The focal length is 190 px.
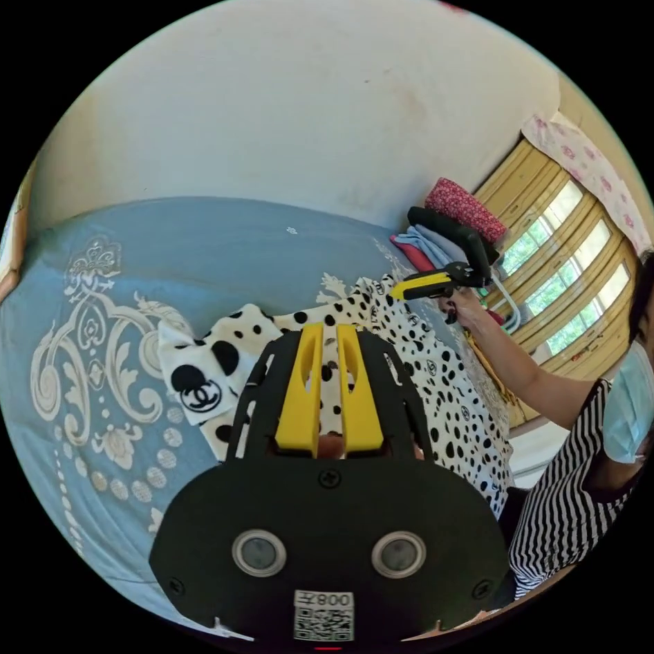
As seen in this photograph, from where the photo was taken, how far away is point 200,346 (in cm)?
17.8

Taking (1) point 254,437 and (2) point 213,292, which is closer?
(1) point 254,437

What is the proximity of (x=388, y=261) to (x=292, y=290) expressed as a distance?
1.646 ft

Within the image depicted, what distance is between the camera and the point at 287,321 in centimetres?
29.3

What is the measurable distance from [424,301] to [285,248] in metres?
0.537

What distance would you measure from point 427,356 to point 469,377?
0.249 metres

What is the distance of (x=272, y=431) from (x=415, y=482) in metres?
0.052

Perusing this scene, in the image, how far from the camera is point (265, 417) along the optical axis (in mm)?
68

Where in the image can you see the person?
(569, 492)

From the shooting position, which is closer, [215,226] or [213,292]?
[213,292]

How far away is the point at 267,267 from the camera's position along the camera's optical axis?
35.0 cm

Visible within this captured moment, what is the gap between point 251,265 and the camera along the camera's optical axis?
332mm

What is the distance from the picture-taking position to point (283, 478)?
46 mm

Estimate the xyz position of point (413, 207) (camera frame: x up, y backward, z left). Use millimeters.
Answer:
(598, -802, -430)

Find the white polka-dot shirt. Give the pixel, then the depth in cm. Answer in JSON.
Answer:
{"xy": [437, 381], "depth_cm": 42.9}

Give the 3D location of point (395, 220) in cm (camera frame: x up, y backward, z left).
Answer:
(63.0, -100.5, -40.5)

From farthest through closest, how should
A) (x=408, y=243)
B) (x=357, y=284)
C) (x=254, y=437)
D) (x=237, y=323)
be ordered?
1. (x=408, y=243)
2. (x=357, y=284)
3. (x=237, y=323)
4. (x=254, y=437)

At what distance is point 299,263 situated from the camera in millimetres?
407

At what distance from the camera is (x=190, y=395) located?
0.161 meters
